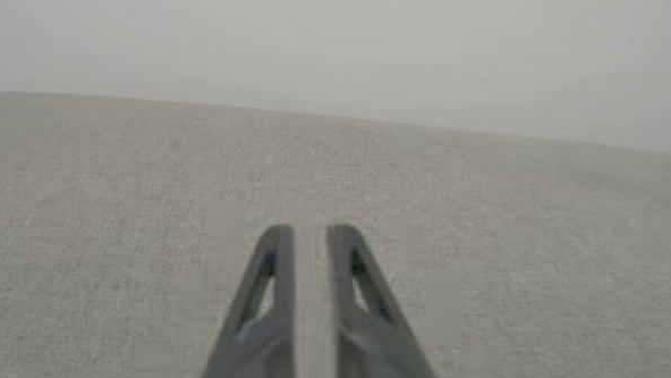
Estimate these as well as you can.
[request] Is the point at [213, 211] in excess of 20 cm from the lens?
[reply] Yes.
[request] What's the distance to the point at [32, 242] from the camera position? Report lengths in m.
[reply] From where the picture was taken, the point at [32, 242] is about 0.299 m away.
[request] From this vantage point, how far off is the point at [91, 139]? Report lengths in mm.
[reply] The z-distance from the camera to the point at [91, 139] is 403 mm.
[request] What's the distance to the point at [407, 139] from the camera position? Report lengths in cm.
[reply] Looking through the camera, the point at [407, 139] is about 46.0 cm away.
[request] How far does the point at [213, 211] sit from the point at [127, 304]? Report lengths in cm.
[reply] Taking depth into account, the point at [127, 304] and the point at [213, 211] are 8.4 cm apart.
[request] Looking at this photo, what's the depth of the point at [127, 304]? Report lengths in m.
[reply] The camera is separated from the point at [127, 304] by 0.268 m.
